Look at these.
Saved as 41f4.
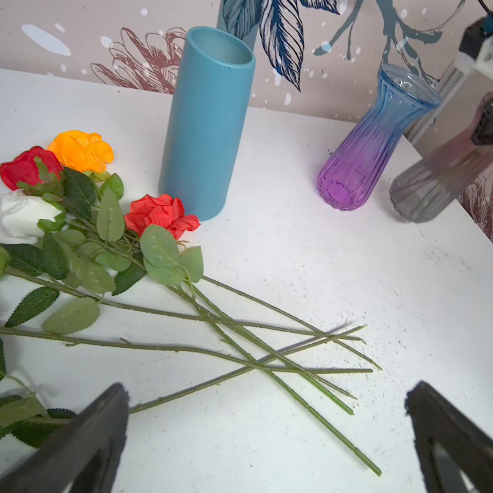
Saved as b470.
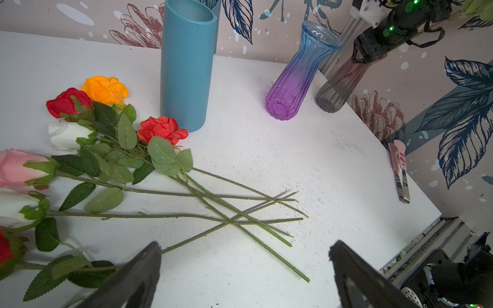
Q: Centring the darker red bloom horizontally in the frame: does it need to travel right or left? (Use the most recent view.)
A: right
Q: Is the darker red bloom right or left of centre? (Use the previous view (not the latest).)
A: left
